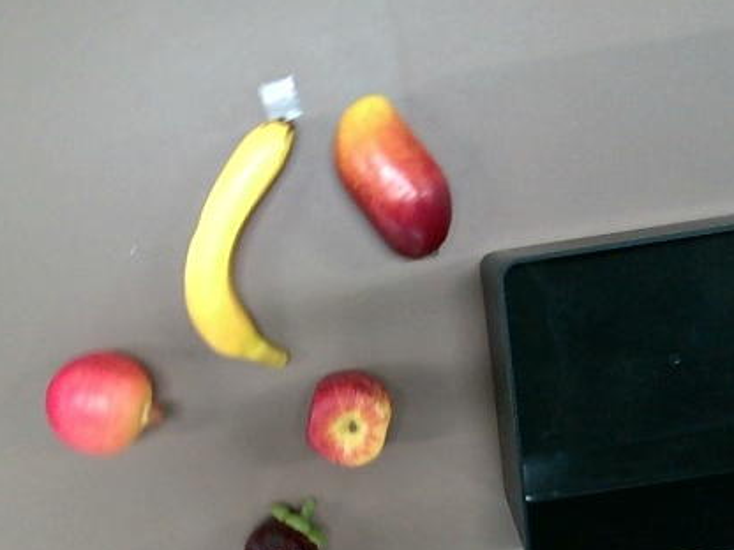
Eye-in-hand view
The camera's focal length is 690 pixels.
Query: Compute the depth of the surface at column 683, row 222 in camera coordinates.
Result: The range from the camera to the surface at column 683, row 222 is 551 millimeters.
Query: How far does the banana at column 224, row 251 lie from the point of view of this shot?
Result: The camera is separated from the banana at column 224, row 251 by 501 millimeters.
Query: At what distance from the camera does the box at column 681, row 522 appear?
Result: Judging by eye, the box at column 681, row 522 is 528 millimeters from the camera.
Query: Guess how far the apple at column 350, row 420 is from the lens.
Result: Judging by eye, the apple at column 350, row 420 is 497 millimeters from the camera.
Query: is the camera less than 200 millimeters away from the surface at column 237, row 337
Result: no
